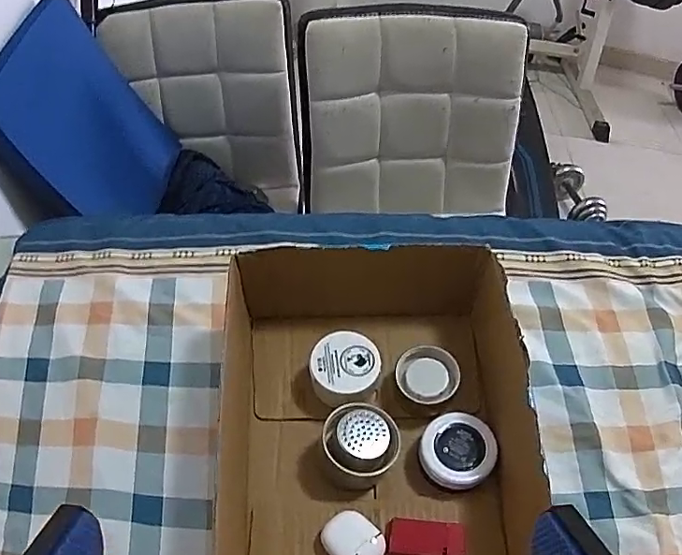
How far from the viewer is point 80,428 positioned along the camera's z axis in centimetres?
53.4

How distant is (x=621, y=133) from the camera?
81.35 inches

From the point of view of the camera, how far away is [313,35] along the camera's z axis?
2.888 ft

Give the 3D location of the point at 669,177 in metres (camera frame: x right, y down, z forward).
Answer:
(1.251, -0.412, 1.918)

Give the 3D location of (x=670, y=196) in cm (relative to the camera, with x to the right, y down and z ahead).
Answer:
(121.0, -32.9, 185.7)

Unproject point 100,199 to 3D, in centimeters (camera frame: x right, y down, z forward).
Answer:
(-40.4, -13.9, 91.0)

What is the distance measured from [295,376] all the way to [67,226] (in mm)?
387

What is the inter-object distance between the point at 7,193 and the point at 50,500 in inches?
20.63

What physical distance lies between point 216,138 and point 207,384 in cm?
69.7

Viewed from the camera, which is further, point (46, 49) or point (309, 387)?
point (46, 49)

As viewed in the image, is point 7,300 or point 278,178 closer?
point 7,300

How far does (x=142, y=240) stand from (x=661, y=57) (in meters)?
2.647

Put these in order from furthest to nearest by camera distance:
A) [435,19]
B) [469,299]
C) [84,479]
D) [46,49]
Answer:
[435,19] → [46,49] → [469,299] → [84,479]

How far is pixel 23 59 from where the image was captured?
0.726 meters

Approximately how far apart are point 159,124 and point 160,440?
2.418ft

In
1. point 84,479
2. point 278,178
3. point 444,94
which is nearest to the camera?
point 84,479

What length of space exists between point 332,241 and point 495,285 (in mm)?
224

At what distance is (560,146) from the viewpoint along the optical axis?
1.978m

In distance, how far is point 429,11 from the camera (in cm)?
89.0

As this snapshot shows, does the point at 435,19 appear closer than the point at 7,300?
No

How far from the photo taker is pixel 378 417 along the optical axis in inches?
19.68

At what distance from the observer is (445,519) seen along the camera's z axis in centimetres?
48.8

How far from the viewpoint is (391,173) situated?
3.581 feet
